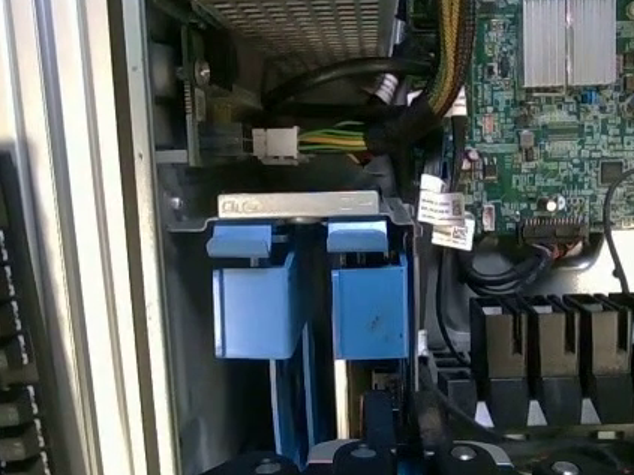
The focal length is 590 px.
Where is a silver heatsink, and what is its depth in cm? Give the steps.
Position in the image: (568, 27)
Edge pixels: (522, 41), (615, 39)
Apparent span = √((615 − 522)² + (41 − 39)²) = 93 px
Actual span ≈ 4.4 cm
Depth = focal length × actual span ÷ apparent span = 590 × 4.4 ÷ 93 = 27.9 cm
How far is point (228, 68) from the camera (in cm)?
19.1
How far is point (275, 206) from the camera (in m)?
0.165
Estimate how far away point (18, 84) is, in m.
0.323
